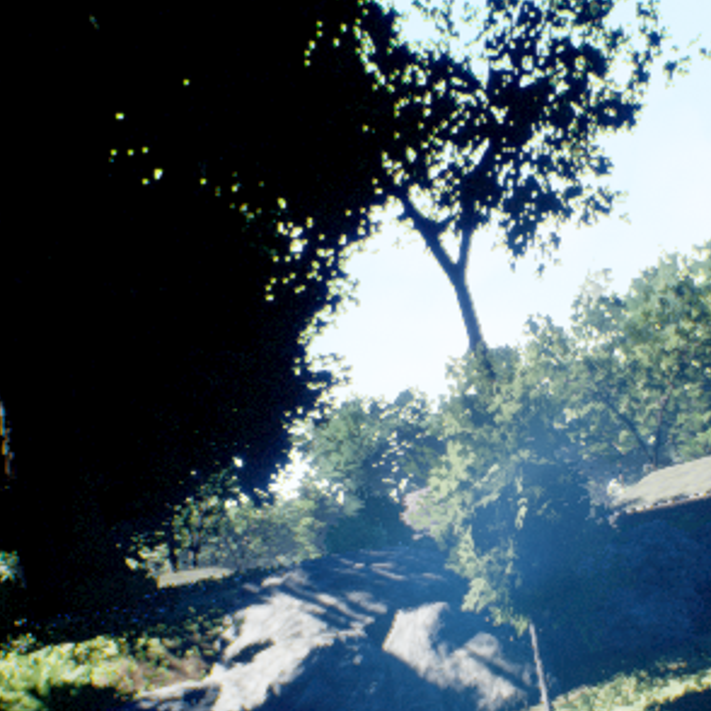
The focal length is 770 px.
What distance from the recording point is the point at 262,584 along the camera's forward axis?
559 inches

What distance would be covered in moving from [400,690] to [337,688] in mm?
1022

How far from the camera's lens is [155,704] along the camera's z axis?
35.4 ft

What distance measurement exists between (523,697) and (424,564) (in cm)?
399

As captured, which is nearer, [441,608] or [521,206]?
[441,608]

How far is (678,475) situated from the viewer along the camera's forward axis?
42.7 m

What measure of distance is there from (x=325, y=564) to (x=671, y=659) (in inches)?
256

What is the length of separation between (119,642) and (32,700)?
302 cm

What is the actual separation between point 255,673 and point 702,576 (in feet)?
43.8

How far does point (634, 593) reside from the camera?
15316mm

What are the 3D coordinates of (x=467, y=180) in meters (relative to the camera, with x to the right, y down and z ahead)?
(3.51, -5.02, 23.63)

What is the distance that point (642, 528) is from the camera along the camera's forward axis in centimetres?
2071

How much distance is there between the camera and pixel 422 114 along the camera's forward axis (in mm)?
27092

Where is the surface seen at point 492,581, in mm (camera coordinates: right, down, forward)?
(1616, 2684, 8737)

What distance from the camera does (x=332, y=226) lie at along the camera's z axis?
29988 mm

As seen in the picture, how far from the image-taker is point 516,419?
9.68 m

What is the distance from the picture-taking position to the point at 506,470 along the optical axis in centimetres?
905

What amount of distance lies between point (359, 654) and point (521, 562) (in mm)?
4049

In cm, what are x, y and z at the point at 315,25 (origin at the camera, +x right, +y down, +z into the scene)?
(-82, -966, 2579)
